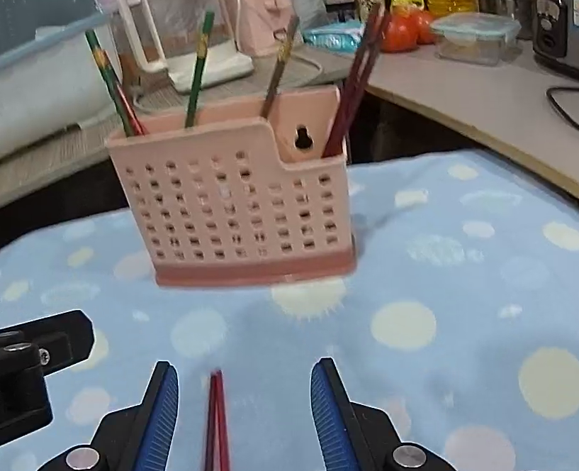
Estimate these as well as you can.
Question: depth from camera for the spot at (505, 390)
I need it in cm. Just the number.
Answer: 25.3

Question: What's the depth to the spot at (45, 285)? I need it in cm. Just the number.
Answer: 43.2

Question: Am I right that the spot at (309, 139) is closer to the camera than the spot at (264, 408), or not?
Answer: nope

